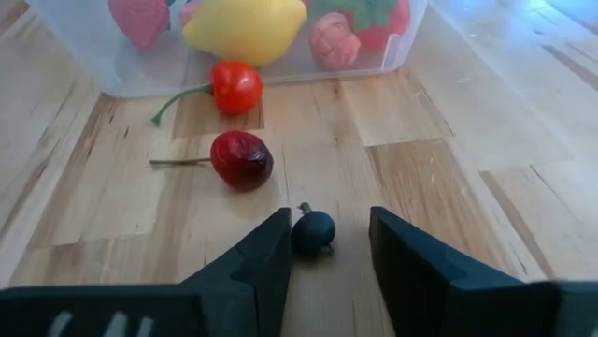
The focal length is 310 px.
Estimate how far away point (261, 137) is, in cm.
15.2
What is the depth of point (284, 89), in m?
0.17
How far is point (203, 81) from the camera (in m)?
0.17
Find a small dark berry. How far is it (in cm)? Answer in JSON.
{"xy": [313, 232], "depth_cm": 10.4}
